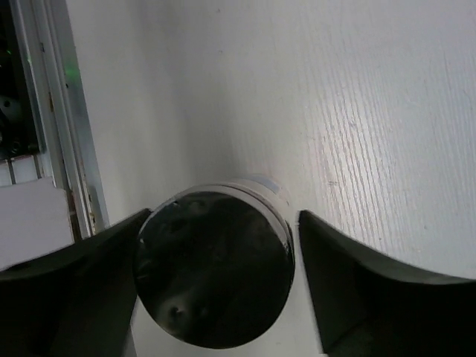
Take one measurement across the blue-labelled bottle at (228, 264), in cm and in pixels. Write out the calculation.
True size: about 5.6 cm
Edges: (135, 276), (294, 256)
Size in the image = sqrt((294 - 135)^2 + (276 - 256)^2) = 160 px
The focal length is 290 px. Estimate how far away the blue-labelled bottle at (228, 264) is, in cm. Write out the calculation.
Distance = focal length * true size / size in the image = 290 * 5.6 / 160 = 10.2 cm
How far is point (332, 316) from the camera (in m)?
0.09
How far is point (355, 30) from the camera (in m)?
0.22
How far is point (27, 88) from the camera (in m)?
0.27
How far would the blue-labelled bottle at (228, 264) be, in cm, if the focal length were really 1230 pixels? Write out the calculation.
Distance = focal length * true size / size in the image = 1230 * 5.6 / 160 = 43.0 cm
